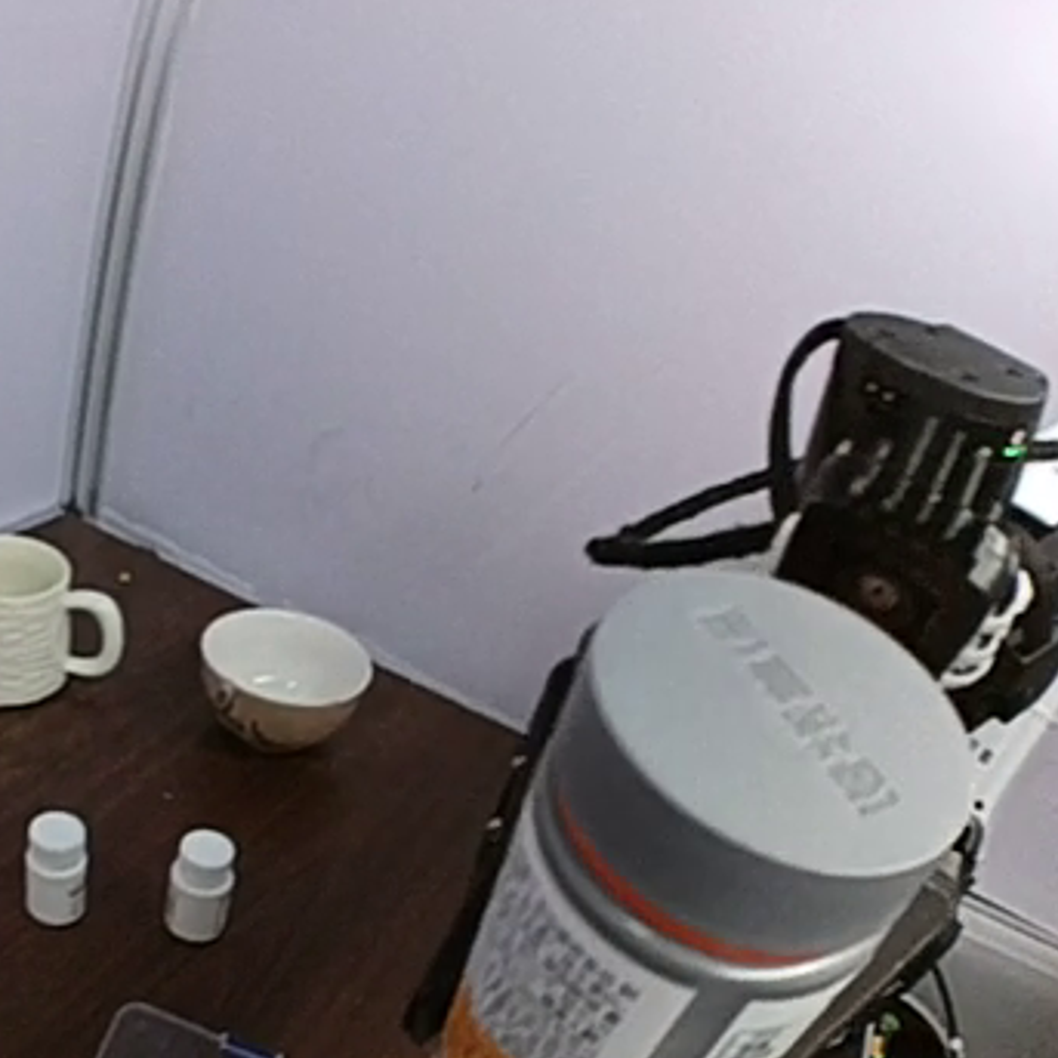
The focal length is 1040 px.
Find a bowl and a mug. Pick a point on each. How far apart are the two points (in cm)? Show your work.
Bowl: at (313, 667), depth ≈ 73.3 cm
Mug: at (4, 612), depth ≈ 63.6 cm
Offset across the image ≈ 19.7 cm
Depth offset = 73.3 − 63.6 = 9.7 cm
Total distance = √(offset across the image² + depth offset²) = √(19.7² + 9.7²) = 22.0 cm
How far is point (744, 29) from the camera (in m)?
0.608
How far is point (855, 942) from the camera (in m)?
0.112
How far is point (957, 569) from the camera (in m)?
0.146
